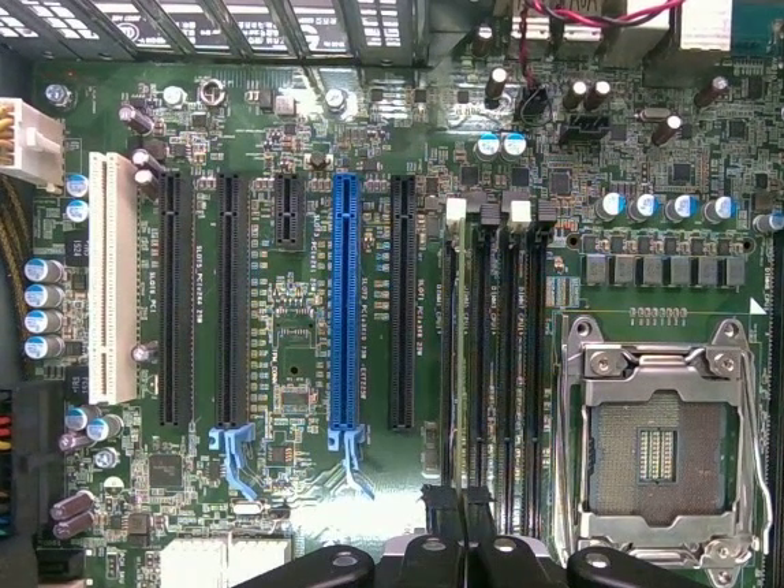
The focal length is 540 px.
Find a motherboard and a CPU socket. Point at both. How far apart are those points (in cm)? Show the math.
Motherboard: pixel (329, 293), depth ≈ 19.9 cm
CPU socket: pixel (660, 475), depth ≈ 20.1 cm
Difference in the image plane ≈ 14.1 cm
Depth difference = 20.1 - 19.9 = 0.2 cm
Total distance = √(difference in the image plane² + depth difference²) = √(14.1² + 0.2²) = 14.1 cm
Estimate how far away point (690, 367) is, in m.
0.198
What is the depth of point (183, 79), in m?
0.196
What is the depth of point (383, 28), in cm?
17.3
